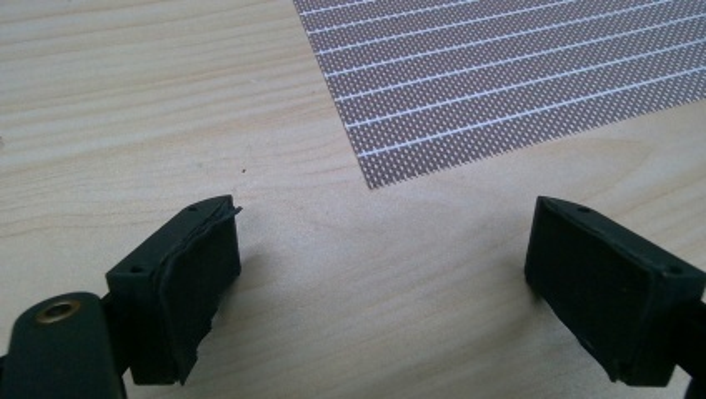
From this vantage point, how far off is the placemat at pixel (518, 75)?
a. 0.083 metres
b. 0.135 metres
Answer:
b.
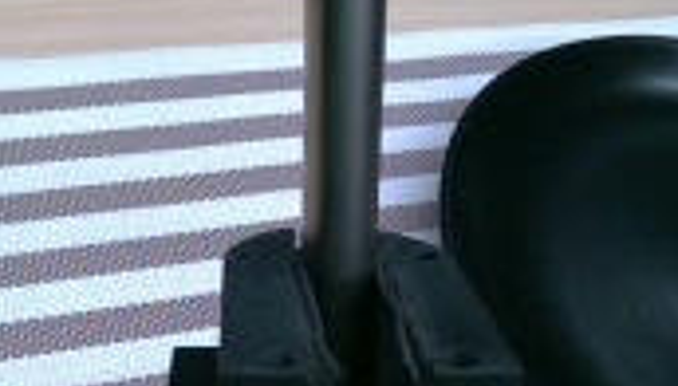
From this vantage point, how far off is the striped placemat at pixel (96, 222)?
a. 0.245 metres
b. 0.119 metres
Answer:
a.
